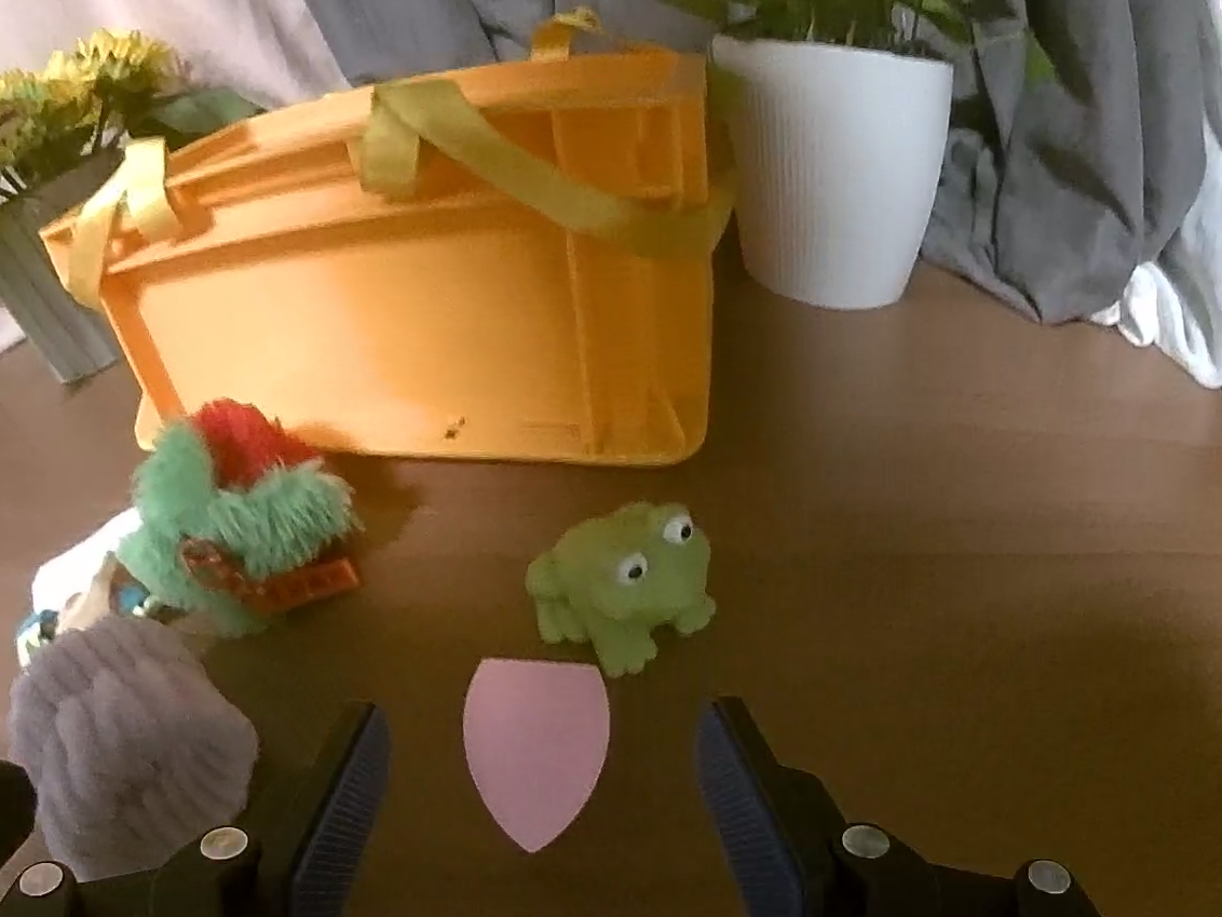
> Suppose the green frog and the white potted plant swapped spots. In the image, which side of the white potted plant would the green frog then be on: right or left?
right
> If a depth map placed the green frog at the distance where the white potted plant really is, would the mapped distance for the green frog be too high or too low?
too high
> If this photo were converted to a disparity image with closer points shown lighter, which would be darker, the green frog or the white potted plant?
the white potted plant
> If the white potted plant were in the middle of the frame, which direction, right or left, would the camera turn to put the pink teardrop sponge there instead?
left
